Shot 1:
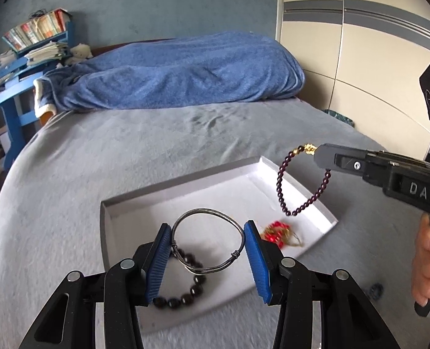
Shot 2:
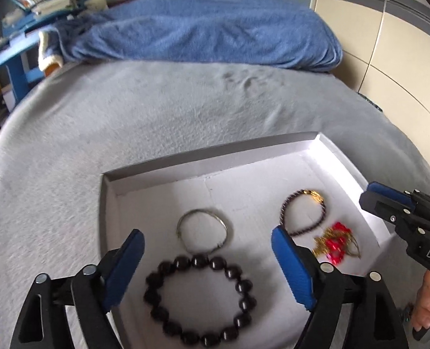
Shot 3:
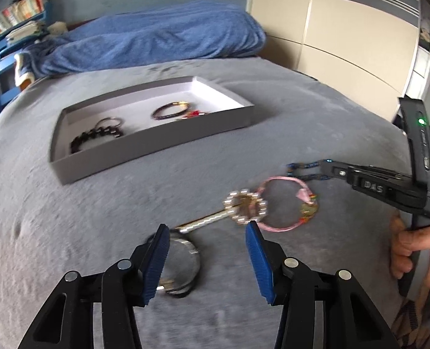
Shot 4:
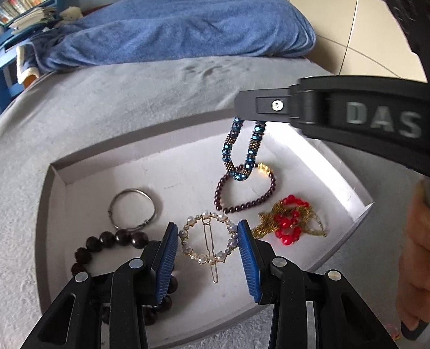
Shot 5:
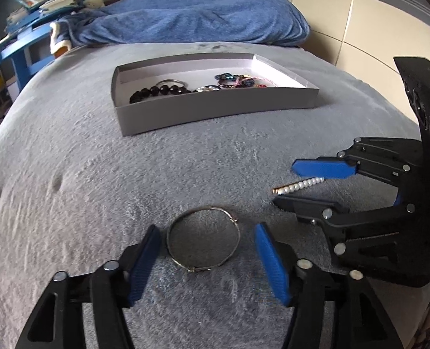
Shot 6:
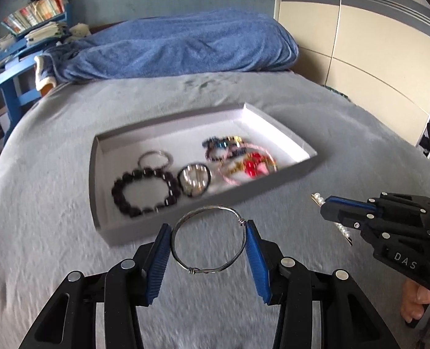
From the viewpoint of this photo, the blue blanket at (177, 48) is 73.4 centimetres away.
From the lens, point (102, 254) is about 15.6 centimetres away.
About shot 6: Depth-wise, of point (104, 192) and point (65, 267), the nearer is point (65, 267).
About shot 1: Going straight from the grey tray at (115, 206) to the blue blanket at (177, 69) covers 74.0 centimetres.
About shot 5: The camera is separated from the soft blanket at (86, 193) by 13.1 centimetres.
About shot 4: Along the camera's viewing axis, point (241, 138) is 24.1 centimetres out.
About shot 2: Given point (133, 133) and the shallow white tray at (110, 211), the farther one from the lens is point (133, 133).
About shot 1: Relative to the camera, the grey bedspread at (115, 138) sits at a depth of 48.0 centimetres.
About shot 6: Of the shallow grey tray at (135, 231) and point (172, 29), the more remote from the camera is point (172, 29).
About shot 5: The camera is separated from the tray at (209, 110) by 20.2 centimetres.
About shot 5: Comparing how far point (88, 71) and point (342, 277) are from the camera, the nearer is point (342, 277).
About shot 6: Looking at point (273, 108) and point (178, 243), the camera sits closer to point (178, 243).
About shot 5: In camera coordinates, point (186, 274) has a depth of 10.1 centimetres.
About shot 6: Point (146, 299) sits 6.0 centimetres from the camera.
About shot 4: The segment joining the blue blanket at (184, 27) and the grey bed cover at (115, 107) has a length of 54.9 centimetres.
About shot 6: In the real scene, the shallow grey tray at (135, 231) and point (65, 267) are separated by 9.8 centimetres, point to point.
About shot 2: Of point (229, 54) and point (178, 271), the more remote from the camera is point (229, 54).
